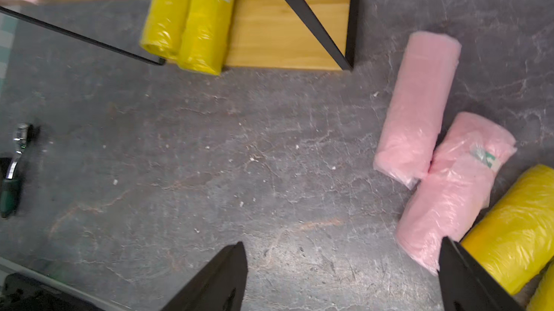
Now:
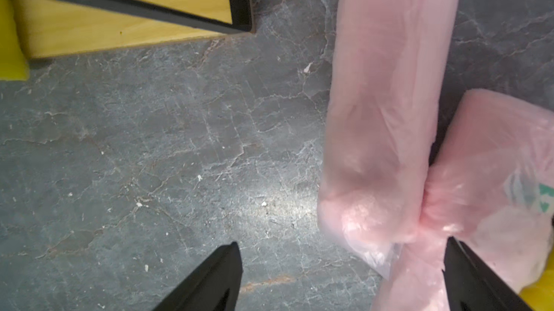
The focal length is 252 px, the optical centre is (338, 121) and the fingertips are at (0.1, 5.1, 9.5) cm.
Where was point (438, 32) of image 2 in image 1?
[445, 82]
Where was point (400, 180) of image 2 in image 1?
[421, 146]
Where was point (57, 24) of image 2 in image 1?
[246, 51]
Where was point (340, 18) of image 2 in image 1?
[401, 70]
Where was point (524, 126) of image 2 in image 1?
[482, 126]
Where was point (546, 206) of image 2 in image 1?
[490, 164]
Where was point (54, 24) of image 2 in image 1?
[244, 51]
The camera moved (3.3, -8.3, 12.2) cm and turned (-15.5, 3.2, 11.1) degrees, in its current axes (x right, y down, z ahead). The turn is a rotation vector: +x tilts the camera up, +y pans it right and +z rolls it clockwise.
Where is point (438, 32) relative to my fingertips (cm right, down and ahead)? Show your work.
In image 1: (445, 82)
Lens distortion: small
Corrected for the turn = (445, 82) rotated by (15.5, -3.2, -11.1) degrees = (421, -11)
Parallax in y = -11 − 32 = -43 px
Pixels from centre = -11 − 121 = -132 px
Depth = (focal length × move down − pixels from centre × move ahead) ÷ parallax = (252 × (-8.3) − (-132) × 12.2) ÷ (-43) = (-2091.6 − (-1610.4)) ÷ (-43) = -481.2 ÷ (-43) = 11.2 cm
Right of the camera ≈ 4.5 cm
Down from the camera ≈ -3.7 cm
From the fingertips = (right, down, depth) − fingertips = (4.5, -3.7, 11.2) − (0.1, 5.1, 9.5) = (4.4, -8.8, 1.7) cm
Would closing now pinch that exact spot? no
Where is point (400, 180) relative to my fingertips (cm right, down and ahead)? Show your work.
In image 1: (421, 146)
Lens distortion: small
Corrected for the turn = (421, 146) rotated by (15.5, -3.2, -11.1) degrees = (404, 63)
Parallax in y = 63 − 180 = -117 px
Pixels from centre = 63 − 121 = -58 px
Depth = (focal length × move down − pixels from centre × move ahead) ÷ parallax = (252 × (-8.3) − (-58) × 12.2) ÷ (-117) = (-2091.6 − (-707.6)) ÷ (-117) = -1384 ÷ (-117) = 11.8 cm
Right of the camera ≈ 2.9 cm
Down from the camera ≈ 2.6 cm
From the fingertips = (right, down, depth) − fingertips = (2.9, 2.6, 11.8) − (0.1, 5.1, 9.5) = (2.8, -2.5, 2.3) cm
Would closing now pinch that exact spot? no
